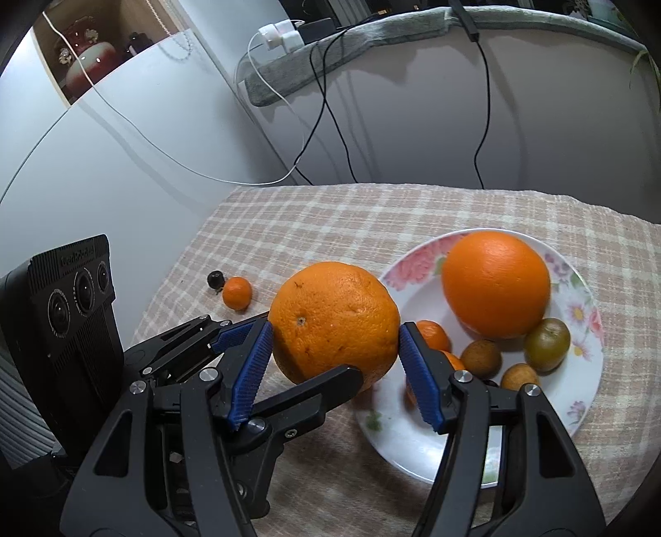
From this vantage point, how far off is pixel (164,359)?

approx. 11.4 cm

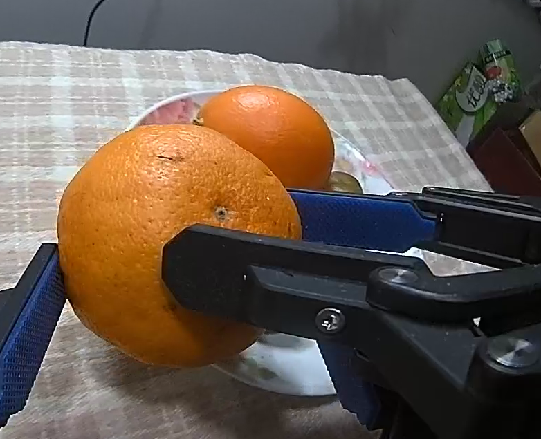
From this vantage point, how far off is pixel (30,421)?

approx. 12.9 cm

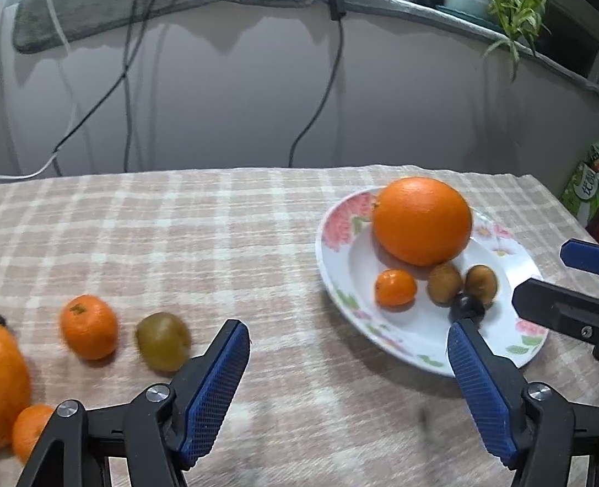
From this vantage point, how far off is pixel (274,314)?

approx. 21.4 cm

